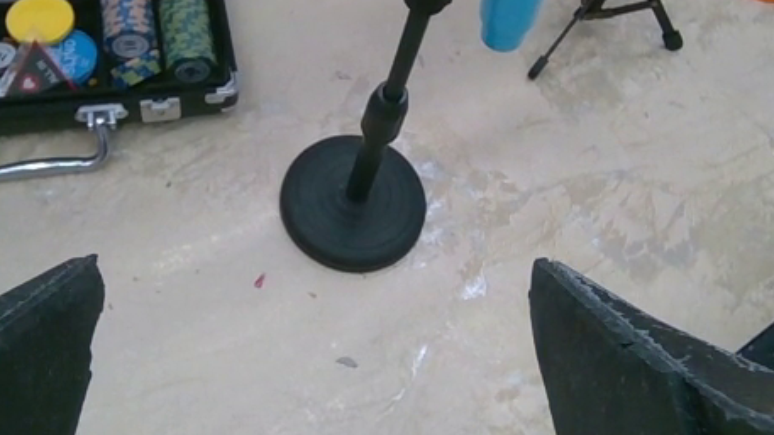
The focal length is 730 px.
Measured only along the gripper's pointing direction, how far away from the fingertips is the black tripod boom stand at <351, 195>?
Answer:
Something like 250 mm.
